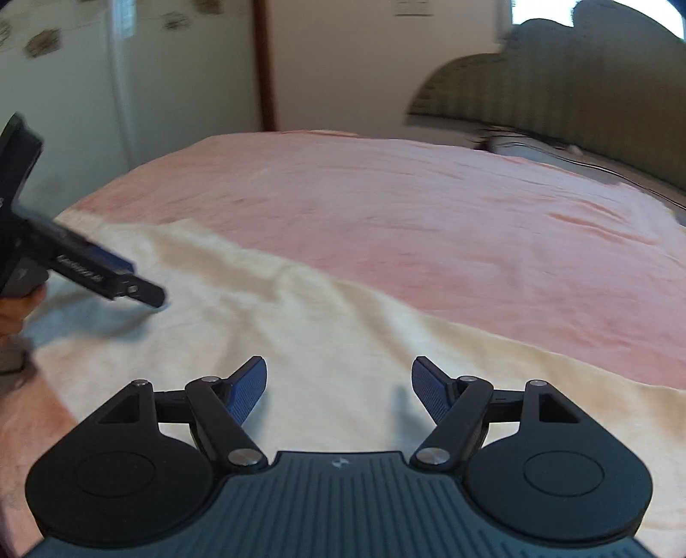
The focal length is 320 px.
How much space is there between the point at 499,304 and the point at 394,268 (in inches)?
4.04

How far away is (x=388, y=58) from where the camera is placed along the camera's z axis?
46.60 inches

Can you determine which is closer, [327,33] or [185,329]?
[185,329]

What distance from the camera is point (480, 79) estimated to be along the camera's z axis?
1046 mm

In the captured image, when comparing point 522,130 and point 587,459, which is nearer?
point 587,459

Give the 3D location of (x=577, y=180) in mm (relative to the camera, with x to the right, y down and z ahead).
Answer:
(495, -229, 518)

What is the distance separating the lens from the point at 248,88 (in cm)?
141.2

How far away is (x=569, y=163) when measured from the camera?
31.70 inches

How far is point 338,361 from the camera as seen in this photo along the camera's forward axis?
208 millimetres

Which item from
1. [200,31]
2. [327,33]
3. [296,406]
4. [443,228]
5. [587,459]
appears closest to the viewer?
[587,459]

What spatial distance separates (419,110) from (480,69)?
0.346 meters

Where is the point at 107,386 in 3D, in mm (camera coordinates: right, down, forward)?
(-165, 69, 176)

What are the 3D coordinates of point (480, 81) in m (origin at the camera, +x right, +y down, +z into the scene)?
(0.579, -0.867, 1.050)

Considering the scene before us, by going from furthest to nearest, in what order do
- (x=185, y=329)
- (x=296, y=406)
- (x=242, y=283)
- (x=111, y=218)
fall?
(x=111, y=218) → (x=242, y=283) → (x=185, y=329) → (x=296, y=406)

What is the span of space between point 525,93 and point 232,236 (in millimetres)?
1320

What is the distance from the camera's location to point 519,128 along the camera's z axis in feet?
3.578

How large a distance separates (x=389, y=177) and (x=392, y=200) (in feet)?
0.305

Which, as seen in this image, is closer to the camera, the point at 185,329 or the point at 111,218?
the point at 185,329

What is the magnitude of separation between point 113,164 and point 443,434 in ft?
4.045

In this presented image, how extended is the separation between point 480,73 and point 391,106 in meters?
0.451

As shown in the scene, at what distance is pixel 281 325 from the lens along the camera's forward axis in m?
0.236

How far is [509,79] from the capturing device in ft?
3.243

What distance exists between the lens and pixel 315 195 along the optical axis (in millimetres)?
443
